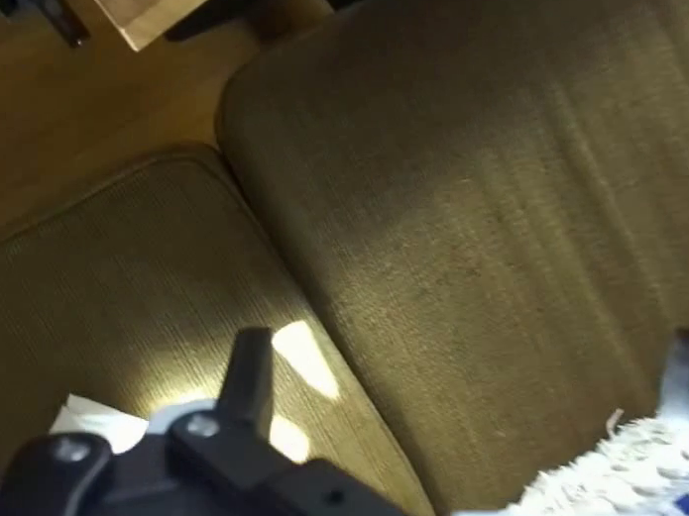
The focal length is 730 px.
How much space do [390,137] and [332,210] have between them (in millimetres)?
76

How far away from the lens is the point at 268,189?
0.60 metres

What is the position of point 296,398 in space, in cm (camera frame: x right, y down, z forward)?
(-3.8, 11.3, 57.9)

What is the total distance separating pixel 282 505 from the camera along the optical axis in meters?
0.09

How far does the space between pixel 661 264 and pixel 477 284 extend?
5.96 inches

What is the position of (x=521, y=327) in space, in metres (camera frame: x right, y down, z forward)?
(0.144, 0.057, 0.595)

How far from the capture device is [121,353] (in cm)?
57.1

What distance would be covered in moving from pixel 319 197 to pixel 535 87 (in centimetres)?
19.8

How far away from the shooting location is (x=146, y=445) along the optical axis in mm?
118

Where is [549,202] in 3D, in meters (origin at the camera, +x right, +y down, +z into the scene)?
(0.167, -0.045, 0.599)

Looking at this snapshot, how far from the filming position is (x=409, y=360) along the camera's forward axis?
1.951ft

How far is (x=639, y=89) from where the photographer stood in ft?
1.99

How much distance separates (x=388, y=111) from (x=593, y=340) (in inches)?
9.87

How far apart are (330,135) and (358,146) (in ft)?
0.08

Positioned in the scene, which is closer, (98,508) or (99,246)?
(98,508)

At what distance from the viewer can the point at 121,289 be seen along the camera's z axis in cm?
57.8

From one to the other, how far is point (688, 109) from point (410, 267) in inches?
10.33

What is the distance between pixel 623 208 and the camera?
1.972 feet

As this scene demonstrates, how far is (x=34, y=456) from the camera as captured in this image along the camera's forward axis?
0.10m

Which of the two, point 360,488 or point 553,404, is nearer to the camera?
point 360,488
